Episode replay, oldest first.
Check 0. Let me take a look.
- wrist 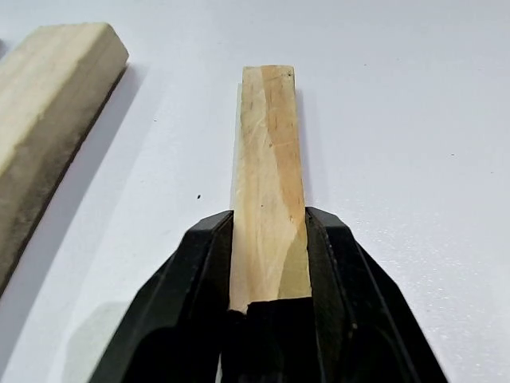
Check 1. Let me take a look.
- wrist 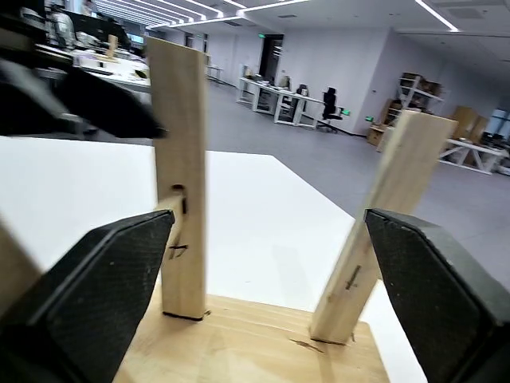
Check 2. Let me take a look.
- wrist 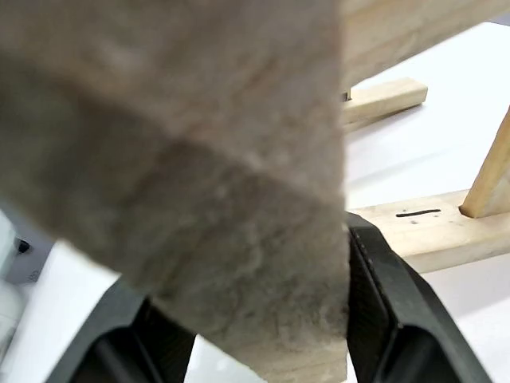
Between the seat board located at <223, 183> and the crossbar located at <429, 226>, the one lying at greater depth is the crossbar.
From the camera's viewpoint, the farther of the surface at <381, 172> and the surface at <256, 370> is the surface at <381, 172>.
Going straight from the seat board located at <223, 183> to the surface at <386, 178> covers 18.7 centimeters.
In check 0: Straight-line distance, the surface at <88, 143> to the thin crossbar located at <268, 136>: 8.4 centimeters.
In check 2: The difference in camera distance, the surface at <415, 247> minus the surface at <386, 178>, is -6.7 centimeters.
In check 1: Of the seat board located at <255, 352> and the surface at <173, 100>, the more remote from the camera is the seat board located at <255, 352>.
